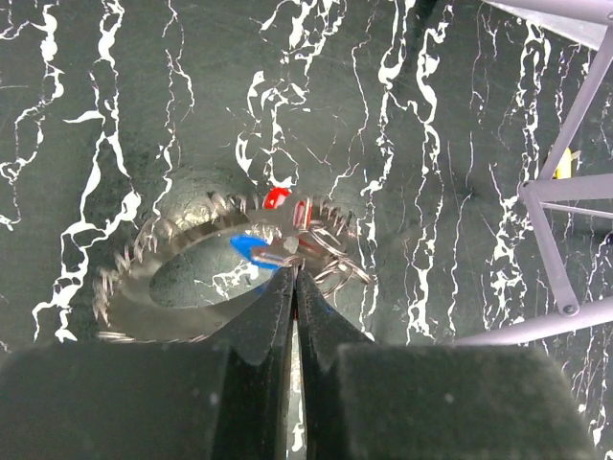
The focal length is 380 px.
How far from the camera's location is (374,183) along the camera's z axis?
32.6cm

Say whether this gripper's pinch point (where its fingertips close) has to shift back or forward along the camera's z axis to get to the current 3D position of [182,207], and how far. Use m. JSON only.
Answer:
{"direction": "forward", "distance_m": 0.120}

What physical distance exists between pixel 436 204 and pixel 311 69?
165mm

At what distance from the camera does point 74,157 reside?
0.804ft

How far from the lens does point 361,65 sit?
0.318m

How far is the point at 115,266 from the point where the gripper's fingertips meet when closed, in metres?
0.163

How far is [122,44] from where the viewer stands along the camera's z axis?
0.253 metres

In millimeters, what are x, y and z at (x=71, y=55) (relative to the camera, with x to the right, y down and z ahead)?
(-149, -116, 243)

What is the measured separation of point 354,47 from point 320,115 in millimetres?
68

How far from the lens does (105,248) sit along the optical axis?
0.832 ft

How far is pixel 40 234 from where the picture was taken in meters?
0.240

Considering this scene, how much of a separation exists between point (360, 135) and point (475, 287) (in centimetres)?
19.1

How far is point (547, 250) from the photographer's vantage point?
26.8 centimetres

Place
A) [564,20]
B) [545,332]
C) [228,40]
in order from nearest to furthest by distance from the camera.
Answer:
[545,332] < [228,40] < [564,20]

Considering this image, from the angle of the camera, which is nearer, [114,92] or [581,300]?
[114,92]

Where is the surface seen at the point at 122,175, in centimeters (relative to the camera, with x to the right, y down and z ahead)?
(-12.1, -3.9, 25.6)

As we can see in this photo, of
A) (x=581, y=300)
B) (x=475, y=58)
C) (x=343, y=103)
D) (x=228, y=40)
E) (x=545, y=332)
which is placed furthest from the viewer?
(x=581, y=300)

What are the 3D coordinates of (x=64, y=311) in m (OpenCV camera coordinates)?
(-0.155, 0.052, 0.246)

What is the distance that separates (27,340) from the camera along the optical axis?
0.239m

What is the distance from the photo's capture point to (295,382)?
0.305 meters

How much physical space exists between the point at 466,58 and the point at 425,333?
0.265 metres

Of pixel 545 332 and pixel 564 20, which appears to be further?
pixel 564 20

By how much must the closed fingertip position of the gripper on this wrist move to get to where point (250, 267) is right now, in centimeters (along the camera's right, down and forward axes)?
(-3.6, 0.9, 14.0)

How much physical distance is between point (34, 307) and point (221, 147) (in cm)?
16.4

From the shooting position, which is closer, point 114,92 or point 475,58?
point 114,92

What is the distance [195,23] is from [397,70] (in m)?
0.173

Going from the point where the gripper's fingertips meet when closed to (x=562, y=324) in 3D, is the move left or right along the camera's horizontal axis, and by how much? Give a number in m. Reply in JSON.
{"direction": "right", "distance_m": 0.167}
